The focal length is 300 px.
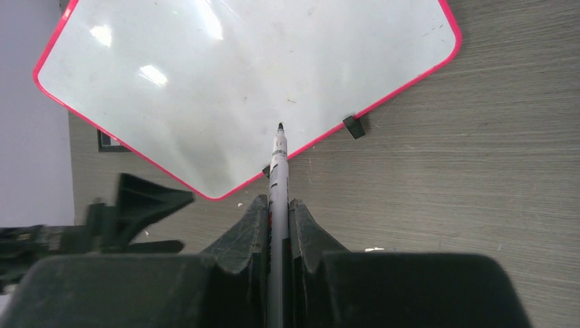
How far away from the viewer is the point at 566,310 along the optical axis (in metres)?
0.307

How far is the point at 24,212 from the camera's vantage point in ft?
2.565

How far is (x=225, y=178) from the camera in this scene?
1.519 ft

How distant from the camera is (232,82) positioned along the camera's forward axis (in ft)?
1.137

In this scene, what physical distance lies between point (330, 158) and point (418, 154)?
0.118 meters

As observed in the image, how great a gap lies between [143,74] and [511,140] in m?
0.421

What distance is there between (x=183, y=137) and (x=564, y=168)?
44.3 centimetres

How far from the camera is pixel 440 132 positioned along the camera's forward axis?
1.153ft

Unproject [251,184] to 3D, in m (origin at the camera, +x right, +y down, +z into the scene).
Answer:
(-0.059, 0.029, 0.498)

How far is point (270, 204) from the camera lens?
0.442 ft

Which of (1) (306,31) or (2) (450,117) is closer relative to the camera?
(1) (306,31)

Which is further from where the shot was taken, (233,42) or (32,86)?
(32,86)

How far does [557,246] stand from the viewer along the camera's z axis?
30.6 cm

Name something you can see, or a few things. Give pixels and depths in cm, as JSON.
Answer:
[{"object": "marker", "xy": [278, 164], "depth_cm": 15.5}]

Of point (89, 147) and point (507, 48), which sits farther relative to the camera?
point (89, 147)

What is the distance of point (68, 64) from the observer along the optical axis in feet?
1.118

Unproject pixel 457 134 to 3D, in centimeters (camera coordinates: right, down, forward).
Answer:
(19.9, -3.9, 34.3)

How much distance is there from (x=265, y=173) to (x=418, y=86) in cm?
23.5
